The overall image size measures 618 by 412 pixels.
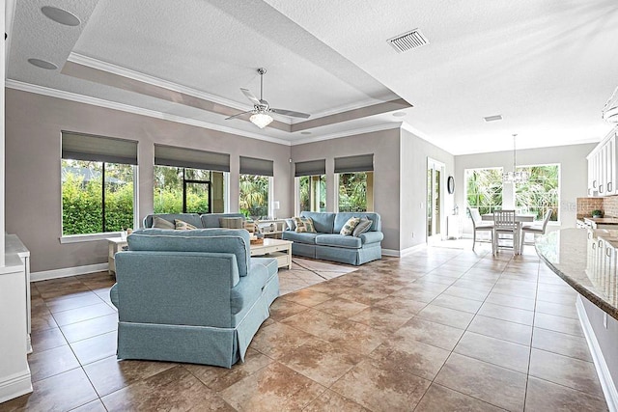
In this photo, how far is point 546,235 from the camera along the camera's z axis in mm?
2092

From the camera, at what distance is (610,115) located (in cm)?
236

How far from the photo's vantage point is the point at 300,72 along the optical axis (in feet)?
15.1

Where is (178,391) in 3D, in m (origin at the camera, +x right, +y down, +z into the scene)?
(-0.81, 1.15, 1.93)

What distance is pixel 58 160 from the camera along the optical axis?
4672 mm

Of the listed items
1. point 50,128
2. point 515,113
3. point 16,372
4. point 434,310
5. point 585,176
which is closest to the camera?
point 16,372

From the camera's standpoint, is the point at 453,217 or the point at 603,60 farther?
the point at 453,217

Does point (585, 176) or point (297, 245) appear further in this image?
point (585, 176)

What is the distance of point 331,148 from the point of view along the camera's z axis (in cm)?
758

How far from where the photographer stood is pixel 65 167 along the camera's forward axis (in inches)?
191

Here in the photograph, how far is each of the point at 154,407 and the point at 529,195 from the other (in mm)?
10331

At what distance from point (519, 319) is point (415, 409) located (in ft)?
6.51

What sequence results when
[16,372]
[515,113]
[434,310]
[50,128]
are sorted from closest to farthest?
[16,372] < [434,310] < [50,128] < [515,113]

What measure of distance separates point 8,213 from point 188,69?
320 centimetres

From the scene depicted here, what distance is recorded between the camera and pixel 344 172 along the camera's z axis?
737cm

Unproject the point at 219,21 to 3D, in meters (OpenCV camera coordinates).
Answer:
(-0.95, -1.96, 3.29)

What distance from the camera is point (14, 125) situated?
4.31m

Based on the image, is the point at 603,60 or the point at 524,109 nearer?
the point at 603,60

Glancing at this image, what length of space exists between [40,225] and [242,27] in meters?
4.07

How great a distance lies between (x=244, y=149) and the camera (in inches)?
286

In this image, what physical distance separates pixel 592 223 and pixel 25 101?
9552 millimetres

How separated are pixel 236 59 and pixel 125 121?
8.31 ft

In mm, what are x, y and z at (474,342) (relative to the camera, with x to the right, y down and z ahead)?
(1391, 1144, 2605)
